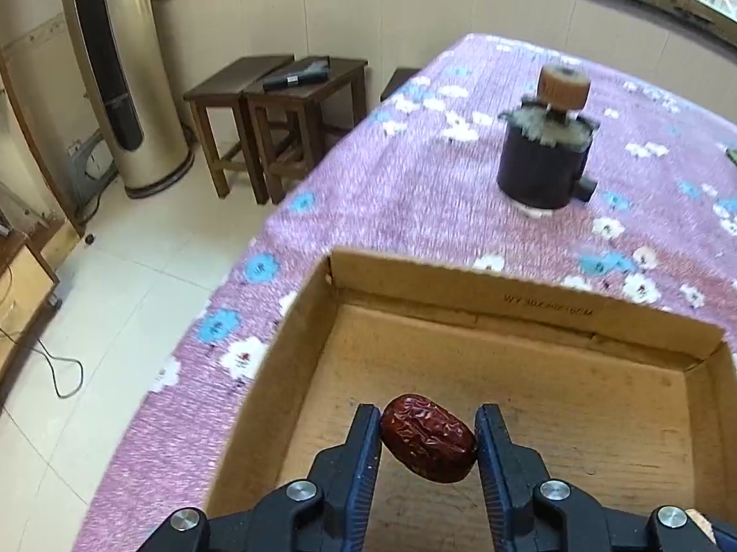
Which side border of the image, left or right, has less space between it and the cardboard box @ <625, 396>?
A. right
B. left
A
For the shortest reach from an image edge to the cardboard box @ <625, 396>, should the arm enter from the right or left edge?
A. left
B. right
B
